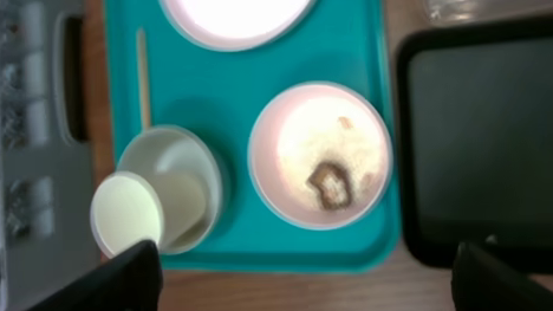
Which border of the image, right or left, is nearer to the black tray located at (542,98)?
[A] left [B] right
[B]
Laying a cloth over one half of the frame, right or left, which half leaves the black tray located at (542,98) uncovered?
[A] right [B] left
[B]
